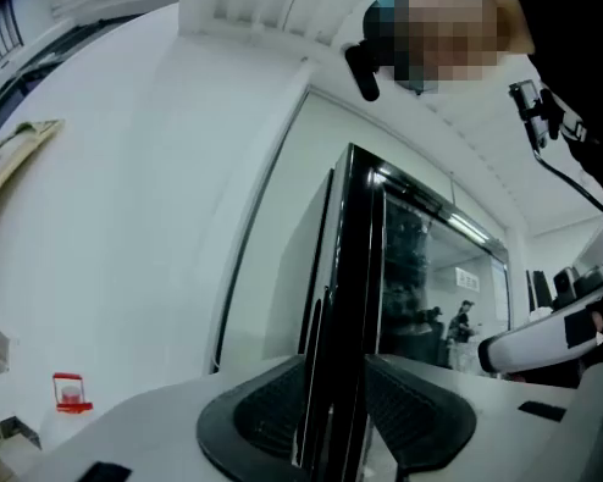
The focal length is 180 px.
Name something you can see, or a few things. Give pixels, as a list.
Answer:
- door (353, 261)

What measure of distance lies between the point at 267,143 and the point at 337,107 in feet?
3.094

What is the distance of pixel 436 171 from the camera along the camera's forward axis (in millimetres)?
1543

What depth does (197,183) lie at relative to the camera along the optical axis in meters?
0.689

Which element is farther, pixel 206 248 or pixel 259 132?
pixel 259 132

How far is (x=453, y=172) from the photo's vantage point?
158.4 cm

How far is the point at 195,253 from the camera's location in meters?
0.600

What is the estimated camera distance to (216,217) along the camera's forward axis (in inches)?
25.56

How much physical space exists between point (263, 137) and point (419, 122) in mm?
1496

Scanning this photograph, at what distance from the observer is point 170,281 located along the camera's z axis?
553 millimetres

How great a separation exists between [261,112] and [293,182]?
1.355 ft

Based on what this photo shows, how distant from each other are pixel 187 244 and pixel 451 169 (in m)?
2.347

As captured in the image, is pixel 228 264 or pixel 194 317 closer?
pixel 194 317

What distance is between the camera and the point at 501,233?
1797 millimetres

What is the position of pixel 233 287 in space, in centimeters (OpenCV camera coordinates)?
(-27.6, 18.1, 71.8)

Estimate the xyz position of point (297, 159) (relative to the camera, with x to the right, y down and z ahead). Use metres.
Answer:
(-0.032, -0.473, 1.045)

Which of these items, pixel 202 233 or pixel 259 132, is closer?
pixel 202 233

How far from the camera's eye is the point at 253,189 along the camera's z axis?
0.766 meters
